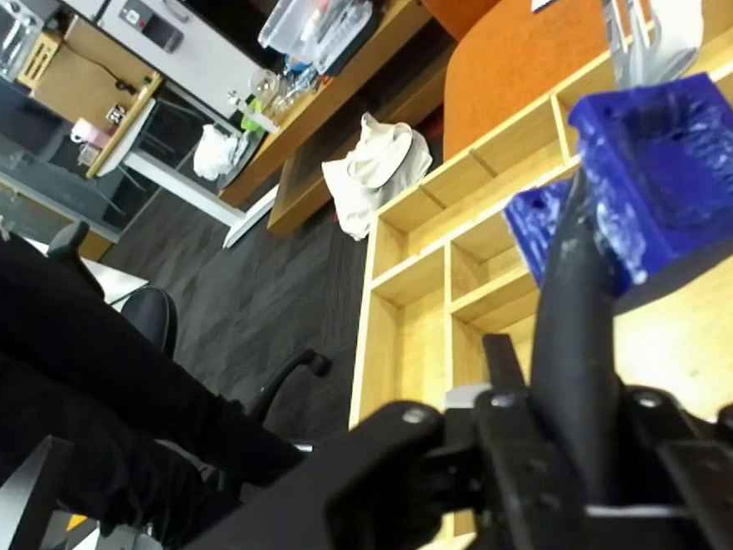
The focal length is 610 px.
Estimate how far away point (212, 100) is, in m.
2.050
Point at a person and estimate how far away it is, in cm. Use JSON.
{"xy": [69, 350], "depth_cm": 86.3}
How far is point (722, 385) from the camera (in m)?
0.272
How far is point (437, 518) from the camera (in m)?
0.123
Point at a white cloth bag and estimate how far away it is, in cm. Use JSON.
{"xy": [374, 174], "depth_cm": 182.7}
